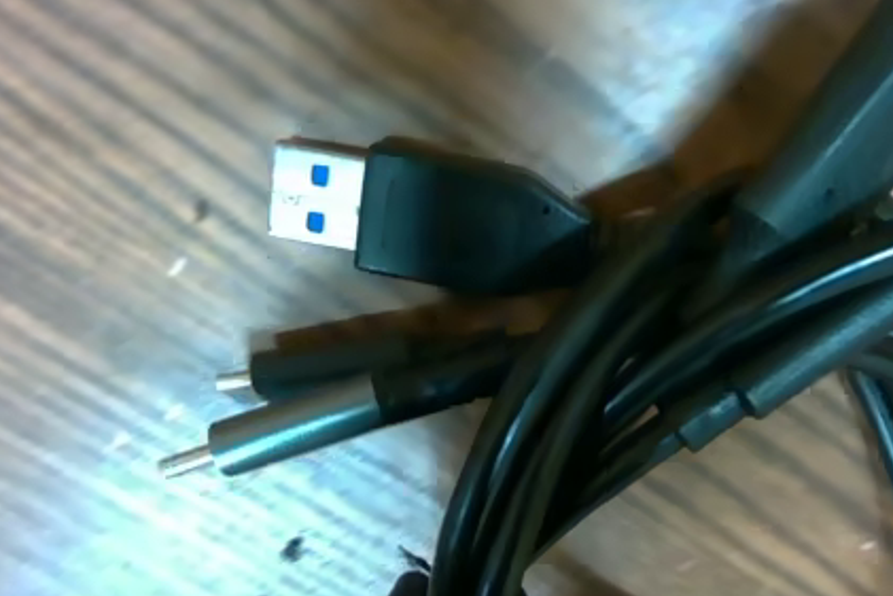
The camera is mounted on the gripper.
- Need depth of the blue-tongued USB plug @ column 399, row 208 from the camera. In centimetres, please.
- Its depth is about 9.0 centimetres.
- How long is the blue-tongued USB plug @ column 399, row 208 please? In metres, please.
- Estimated 0.044 metres.
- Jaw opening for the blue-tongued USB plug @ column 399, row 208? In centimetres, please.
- Something like 1.7 centimetres.
